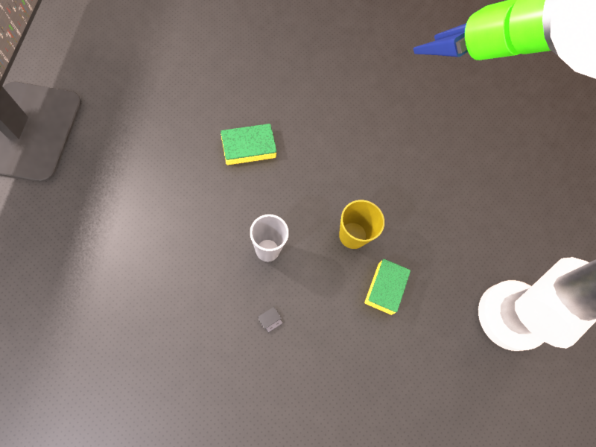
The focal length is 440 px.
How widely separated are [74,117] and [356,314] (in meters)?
0.727

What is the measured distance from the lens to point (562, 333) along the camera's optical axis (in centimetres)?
70.3

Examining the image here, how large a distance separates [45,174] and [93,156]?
9.8cm

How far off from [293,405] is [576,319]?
48.8 centimetres

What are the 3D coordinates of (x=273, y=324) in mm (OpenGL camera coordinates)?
(-48, -192, -847)

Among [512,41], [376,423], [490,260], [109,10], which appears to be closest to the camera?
[512,41]

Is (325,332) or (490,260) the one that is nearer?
(325,332)

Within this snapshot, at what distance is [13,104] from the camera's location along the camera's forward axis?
35.00 inches

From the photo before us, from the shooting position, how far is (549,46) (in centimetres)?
49.1

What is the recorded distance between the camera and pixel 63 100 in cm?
96.8

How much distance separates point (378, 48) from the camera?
1.107 meters

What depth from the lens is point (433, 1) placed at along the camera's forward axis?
1.178 metres

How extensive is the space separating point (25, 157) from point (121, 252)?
0.289 metres

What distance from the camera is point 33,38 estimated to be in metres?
1.027

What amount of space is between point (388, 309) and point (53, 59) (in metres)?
0.921

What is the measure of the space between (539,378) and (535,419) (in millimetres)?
77

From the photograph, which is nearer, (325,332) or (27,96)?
(325,332)

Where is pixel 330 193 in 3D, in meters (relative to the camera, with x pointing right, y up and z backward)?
(0.070, 0.065, -0.960)

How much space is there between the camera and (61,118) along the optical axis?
0.952m

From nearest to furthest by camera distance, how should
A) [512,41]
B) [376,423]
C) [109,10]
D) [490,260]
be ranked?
[512,41], [376,423], [490,260], [109,10]

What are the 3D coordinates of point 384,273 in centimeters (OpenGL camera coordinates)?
(16.9, -9.9, -87.2)

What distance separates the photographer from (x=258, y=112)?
1013mm
